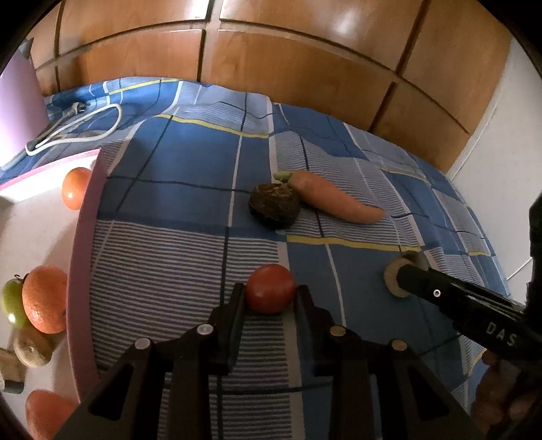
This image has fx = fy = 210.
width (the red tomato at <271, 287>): 2.8 cm
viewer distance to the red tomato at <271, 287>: 11.0 cm
